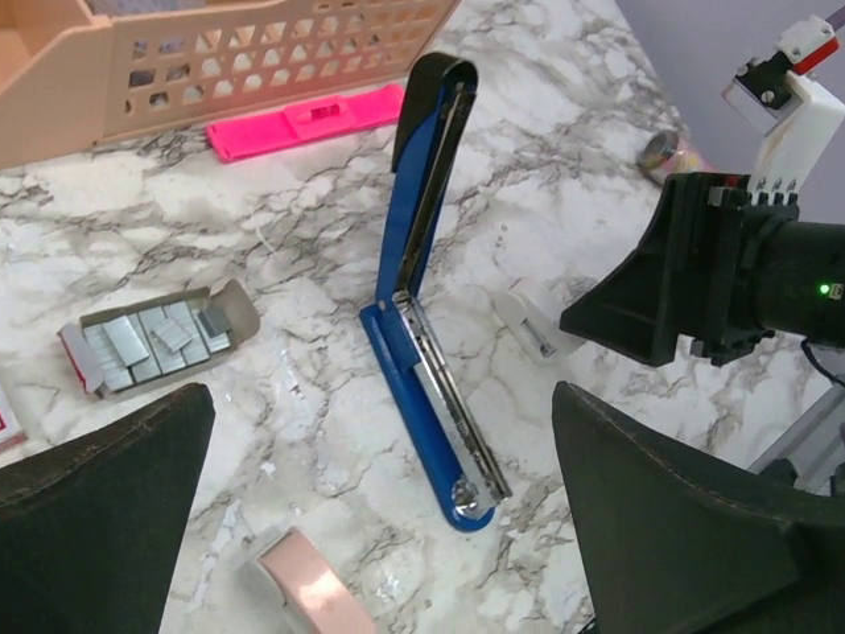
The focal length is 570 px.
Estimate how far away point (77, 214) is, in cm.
30.0
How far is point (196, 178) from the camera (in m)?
0.34
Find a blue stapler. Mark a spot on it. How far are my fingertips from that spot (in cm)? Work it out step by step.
Where the fingertips would meet: pixel (380, 396), depth ~ 14.9 cm
Blue stapler: pixel (462, 469), depth ~ 34.9 cm
Ahead = object depth - fingertip depth = 34.9 - 14.9 = 20.0 cm
Right of the fingertips ~ 4.0 cm
Down from the fingertips ~ 7.0 cm
Total distance = sqrt(ahead**2 + right**2 + down**2) = sqrt(20.0**2 + 4.0**2 + 7.0**2) = 21.6 cm
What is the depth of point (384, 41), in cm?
39.8
